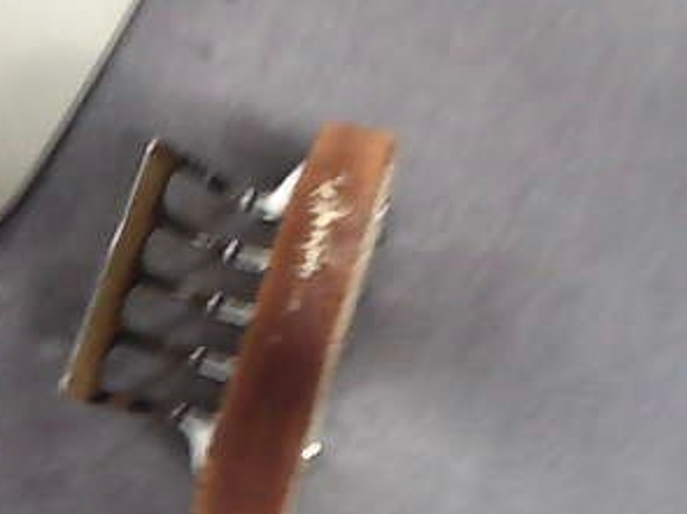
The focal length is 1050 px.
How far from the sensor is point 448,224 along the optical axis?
35.9 centimetres

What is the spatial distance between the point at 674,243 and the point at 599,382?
0.169 ft

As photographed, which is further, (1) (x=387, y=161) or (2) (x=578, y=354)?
(2) (x=578, y=354)

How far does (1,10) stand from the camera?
0.308m

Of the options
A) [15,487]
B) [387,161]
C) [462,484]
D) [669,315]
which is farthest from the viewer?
[15,487]

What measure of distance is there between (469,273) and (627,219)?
0.055m

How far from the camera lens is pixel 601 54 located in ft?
1.182

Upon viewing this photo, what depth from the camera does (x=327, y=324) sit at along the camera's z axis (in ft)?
0.677

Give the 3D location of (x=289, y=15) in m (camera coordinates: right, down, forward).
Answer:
(-0.020, -0.090, 0.385)

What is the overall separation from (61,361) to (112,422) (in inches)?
1.14

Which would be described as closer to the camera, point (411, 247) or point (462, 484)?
point (462, 484)

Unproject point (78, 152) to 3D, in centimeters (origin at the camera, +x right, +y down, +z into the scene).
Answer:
(-9.8, -3.9, 39.1)

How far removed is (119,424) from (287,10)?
0.159 m

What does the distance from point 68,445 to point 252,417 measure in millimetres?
186

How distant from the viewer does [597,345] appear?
13.50 inches

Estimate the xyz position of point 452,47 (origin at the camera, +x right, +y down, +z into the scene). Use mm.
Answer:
(39, -75, 371)

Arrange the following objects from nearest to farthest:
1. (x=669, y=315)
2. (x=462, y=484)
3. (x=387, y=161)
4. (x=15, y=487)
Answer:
(x=462, y=484) → (x=387, y=161) → (x=669, y=315) → (x=15, y=487)

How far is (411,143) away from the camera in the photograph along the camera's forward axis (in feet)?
1.204

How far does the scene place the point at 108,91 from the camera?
0.394 metres

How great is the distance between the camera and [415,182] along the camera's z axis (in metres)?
0.364

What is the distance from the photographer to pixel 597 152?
1.162ft

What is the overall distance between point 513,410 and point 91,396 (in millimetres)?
132

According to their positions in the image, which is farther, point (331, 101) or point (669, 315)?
point (331, 101)
